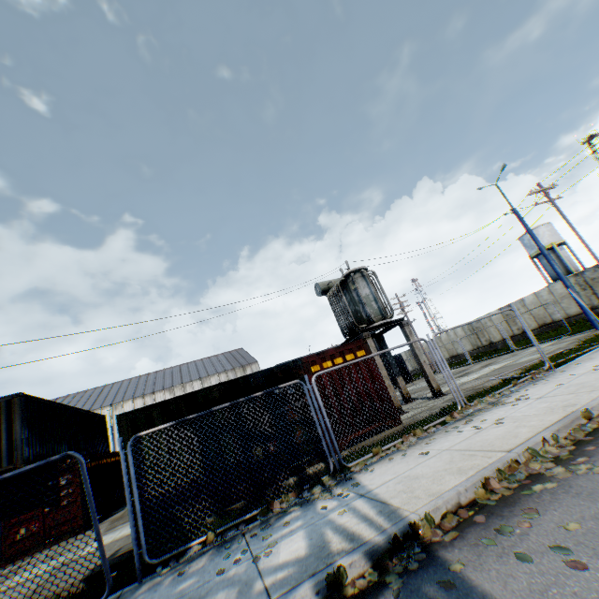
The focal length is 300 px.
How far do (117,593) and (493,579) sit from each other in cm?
540

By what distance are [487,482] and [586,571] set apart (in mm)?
1779

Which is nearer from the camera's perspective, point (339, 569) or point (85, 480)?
point (339, 569)

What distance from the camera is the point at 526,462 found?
13.9 feet

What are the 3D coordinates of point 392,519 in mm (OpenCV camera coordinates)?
(1151, 2724, 3701)

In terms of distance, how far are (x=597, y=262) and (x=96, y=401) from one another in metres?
61.7

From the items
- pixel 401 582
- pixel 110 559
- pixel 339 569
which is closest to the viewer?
pixel 401 582

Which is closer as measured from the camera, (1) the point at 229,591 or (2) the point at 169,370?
(1) the point at 229,591

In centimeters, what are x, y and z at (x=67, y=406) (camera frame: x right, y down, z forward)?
(-1285, 594, 1661)

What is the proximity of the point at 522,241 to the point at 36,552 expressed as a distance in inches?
2159

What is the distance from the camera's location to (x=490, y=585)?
246 cm

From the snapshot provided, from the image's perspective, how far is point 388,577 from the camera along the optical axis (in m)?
3.01

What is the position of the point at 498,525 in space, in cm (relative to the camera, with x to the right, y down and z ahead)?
(211, 240, 318)

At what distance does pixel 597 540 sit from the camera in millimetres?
2504

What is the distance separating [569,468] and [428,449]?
2.53m

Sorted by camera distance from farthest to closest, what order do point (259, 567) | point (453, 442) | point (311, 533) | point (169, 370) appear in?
point (169, 370) > point (453, 442) > point (311, 533) > point (259, 567)

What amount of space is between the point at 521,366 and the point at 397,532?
11.9 metres

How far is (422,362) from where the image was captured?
1290 cm

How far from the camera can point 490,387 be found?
1076cm

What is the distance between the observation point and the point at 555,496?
331 centimetres

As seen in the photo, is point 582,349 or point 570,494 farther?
point 582,349

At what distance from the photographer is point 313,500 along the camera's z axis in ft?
17.4

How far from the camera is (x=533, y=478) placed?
3.84 metres
